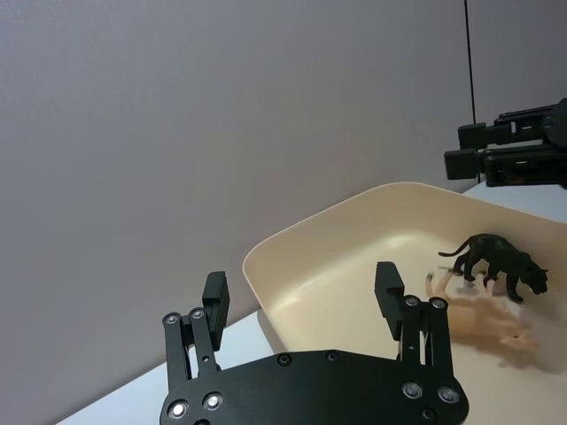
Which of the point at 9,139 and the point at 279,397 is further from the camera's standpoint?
the point at 9,139

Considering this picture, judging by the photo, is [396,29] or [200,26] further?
[396,29]

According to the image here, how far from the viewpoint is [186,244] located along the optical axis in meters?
0.371

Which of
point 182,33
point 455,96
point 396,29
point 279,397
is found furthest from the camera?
point 455,96

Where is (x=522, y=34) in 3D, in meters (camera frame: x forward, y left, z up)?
(0.513, -0.352, 0.256)

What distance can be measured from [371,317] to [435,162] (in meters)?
0.259

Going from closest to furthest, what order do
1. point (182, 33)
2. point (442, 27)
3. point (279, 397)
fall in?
1. point (279, 397)
2. point (182, 33)
3. point (442, 27)

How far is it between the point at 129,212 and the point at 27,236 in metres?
0.085

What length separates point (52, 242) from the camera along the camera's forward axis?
0.312m

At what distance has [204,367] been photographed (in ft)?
0.444

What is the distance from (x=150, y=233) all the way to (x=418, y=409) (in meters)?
0.305

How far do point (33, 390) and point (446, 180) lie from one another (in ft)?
1.859

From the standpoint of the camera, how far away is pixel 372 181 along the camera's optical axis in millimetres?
462

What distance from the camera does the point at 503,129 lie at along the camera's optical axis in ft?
0.674

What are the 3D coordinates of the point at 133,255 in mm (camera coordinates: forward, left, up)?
(348, 152, -48)

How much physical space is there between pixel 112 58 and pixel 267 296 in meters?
0.287

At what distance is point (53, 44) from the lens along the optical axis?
277 millimetres

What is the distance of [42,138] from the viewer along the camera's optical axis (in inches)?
11.39

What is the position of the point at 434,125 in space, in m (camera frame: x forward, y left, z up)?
(0.483, -0.208, 0.114)

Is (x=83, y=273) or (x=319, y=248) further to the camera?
(x=319, y=248)

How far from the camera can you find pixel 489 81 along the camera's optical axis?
50.7 cm

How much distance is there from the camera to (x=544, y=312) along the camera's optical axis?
0.311 meters

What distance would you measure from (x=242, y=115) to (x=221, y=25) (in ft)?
0.281
